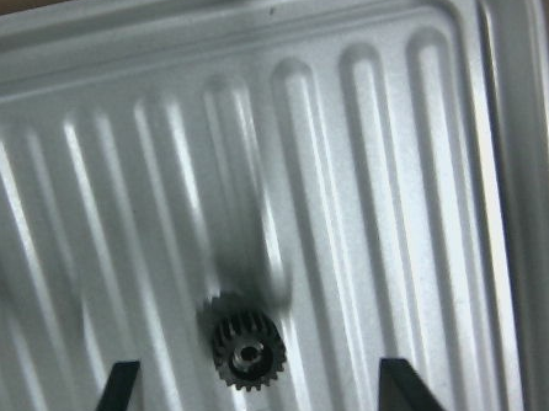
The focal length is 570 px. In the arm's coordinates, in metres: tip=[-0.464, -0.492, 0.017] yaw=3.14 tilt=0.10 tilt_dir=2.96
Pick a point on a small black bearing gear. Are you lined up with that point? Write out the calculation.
Small black bearing gear: pixel (248, 346)
Where the gripper would land: (252, 368)
Error right in the picture ≈ -0.001 m
Error up in the picture ≈ 0.005 m
Picture right, in the arm's axes = (cos(yaw), sin(yaw)) = (cos(3.14), sin(3.14)) = (-1.000, 0.002)
Picture up, in the arm's axes = (-sin(yaw), cos(yaw)) = (-0.002, -1.000)
Move = error right * picture right + error up * picture up = -0.001 * (-1.000, 0.002) + 0.005 * (-0.002, -1.000) = (0.001, -0.005) m
New position = tip + move = (-0.464, -0.492) + (0.001, -0.005) = (-0.463, -0.497) m
Distance to move = sqrt(0.001^2 + (-0.005)^2) = 0.005 m
Lined up (within 0.02 m)? 0.005 < 0.02, so yes
